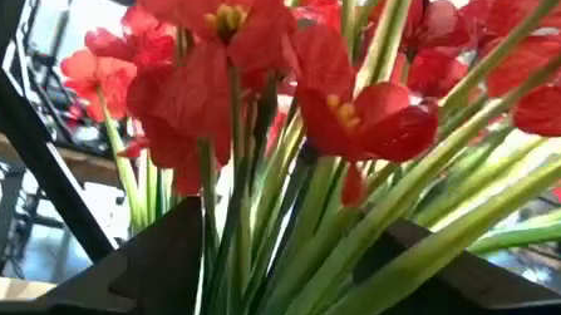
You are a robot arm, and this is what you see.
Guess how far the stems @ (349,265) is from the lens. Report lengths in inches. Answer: 3.6 in
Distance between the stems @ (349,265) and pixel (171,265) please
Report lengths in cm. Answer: 4.0 cm
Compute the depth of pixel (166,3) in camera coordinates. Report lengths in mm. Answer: 91 mm
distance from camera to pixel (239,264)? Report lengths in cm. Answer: 9.9 cm
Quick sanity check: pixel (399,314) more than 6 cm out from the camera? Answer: yes
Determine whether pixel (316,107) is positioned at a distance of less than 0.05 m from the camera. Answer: no
